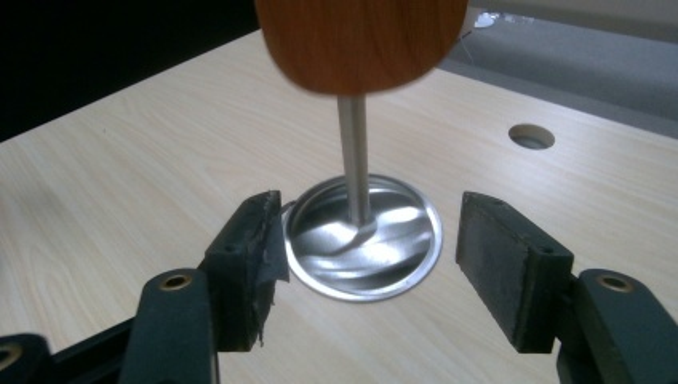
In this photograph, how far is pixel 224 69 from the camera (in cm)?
56.6

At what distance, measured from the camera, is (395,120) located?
44.0 centimetres

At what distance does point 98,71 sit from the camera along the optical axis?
93.0 cm

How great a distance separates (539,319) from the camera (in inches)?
2.84

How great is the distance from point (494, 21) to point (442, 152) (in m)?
2.57

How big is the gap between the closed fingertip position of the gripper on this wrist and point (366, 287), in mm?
184

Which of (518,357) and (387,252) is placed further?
(387,252)

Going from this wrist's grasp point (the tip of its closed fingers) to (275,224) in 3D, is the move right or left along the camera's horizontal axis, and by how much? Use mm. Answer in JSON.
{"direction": "left", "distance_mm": 25}

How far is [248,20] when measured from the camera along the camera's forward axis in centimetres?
134.8

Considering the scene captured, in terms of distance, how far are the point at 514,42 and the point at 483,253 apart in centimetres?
260.6

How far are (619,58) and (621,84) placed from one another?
302mm

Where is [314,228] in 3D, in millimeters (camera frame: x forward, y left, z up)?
(323, 22, -34)

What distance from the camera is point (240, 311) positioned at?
0.07m

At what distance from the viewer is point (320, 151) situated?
408mm

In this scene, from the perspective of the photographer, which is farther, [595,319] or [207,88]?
[207,88]

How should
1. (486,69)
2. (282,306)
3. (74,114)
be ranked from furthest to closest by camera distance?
(486,69) → (74,114) → (282,306)

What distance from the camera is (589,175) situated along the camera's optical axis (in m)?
0.35

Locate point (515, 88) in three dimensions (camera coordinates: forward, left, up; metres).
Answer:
(1.867, -0.957, 0.555)

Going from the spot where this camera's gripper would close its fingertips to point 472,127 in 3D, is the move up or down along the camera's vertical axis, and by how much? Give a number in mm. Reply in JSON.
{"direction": "up", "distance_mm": 85}

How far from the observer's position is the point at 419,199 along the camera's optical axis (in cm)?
33.9

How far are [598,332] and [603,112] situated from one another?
2.10 meters

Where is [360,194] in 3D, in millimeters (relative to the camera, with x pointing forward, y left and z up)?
(281, -18, -2)

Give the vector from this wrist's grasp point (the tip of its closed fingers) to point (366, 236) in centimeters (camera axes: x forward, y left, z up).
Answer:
(20.1, -1.7, -3.3)

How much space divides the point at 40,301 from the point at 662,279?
51.4 centimetres

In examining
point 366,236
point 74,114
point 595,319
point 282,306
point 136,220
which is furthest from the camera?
point 74,114

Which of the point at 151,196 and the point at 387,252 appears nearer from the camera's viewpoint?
the point at 387,252

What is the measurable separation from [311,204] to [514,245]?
0.896 ft
